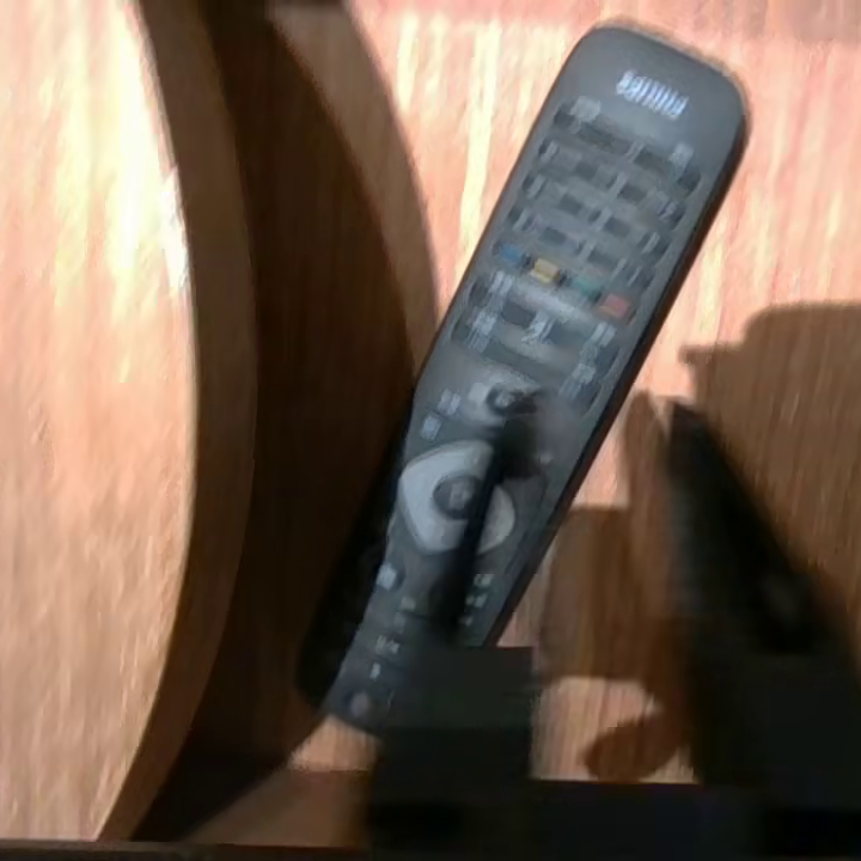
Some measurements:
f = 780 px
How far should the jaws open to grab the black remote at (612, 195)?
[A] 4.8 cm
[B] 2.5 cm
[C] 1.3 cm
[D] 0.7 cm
[A] 4.8 cm

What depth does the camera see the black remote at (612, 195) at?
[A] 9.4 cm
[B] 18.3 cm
[B] 18.3 cm

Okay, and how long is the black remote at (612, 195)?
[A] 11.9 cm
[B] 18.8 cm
[B] 18.8 cm

